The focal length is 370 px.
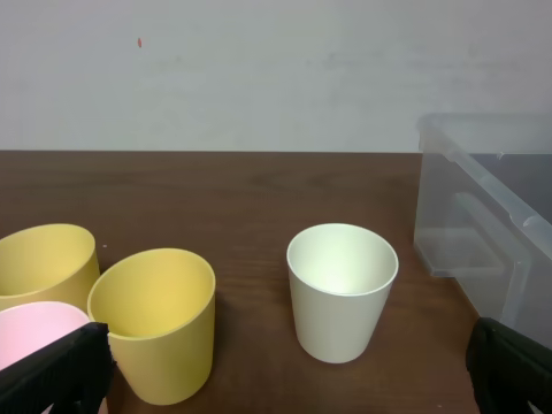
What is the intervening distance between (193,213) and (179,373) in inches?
9.95

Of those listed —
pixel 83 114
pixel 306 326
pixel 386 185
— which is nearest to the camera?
pixel 306 326

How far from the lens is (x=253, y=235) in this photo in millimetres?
419

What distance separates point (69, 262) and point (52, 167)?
1.154 ft

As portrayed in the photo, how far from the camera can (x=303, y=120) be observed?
0.59 meters

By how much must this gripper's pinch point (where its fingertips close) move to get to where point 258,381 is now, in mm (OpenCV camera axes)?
(-13, 90, 170)

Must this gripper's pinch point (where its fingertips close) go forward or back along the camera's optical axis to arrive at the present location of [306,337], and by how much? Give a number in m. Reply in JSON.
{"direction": "forward", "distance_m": 0.179}

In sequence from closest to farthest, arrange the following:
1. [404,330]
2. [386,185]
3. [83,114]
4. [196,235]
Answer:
1. [404,330]
2. [196,235]
3. [386,185]
4. [83,114]

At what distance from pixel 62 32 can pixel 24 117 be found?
16.3 cm

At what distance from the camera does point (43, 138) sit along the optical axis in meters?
0.63

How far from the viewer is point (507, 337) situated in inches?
2.92

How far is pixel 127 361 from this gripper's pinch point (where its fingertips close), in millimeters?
156

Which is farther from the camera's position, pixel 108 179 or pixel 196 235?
pixel 108 179

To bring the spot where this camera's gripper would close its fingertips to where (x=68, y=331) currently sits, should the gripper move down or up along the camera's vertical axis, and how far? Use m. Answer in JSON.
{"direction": "down", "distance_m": 0.039}

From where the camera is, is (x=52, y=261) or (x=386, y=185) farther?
(x=386, y=185)

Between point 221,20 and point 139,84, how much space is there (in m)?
0.16

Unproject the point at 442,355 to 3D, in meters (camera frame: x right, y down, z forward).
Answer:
(0.128, 0.115, 0.283)

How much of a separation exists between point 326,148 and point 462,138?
287 mm

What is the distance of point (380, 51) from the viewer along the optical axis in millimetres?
530

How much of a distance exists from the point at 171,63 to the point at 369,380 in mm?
496

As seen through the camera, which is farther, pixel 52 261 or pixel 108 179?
pixel 108 179

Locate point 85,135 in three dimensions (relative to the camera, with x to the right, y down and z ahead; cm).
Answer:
(-31.5, -11.9, 62.1)

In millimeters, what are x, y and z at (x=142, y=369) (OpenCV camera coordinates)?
(-78, 95, 218)

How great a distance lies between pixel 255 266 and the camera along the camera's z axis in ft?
1.23

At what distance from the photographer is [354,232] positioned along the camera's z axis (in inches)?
11.24

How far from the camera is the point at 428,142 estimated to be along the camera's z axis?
1.084ft

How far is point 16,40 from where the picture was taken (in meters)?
0.55
